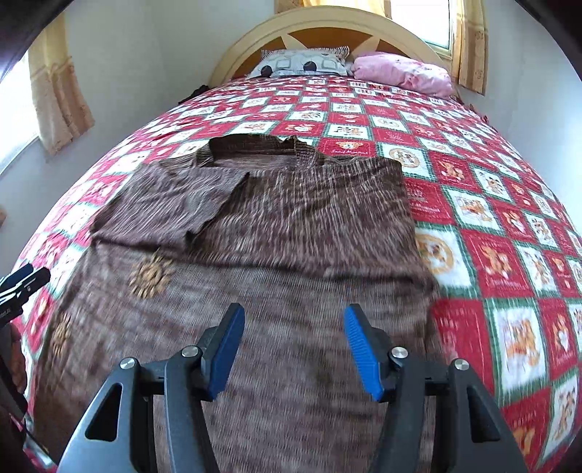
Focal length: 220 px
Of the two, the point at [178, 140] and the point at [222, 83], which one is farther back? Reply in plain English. Comparing how far the point at [178, 140] and the point at [222, 83] are from the camera, the farther is the point at [222, 83].
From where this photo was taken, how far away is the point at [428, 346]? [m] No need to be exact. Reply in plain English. The point at [428, 346] appears at a camera distance of 0.12 m.
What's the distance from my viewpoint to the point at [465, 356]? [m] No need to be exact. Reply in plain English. The camera sees the point at [465, 356] at a depth of 0.11 m.
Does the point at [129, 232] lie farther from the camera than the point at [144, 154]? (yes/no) No.
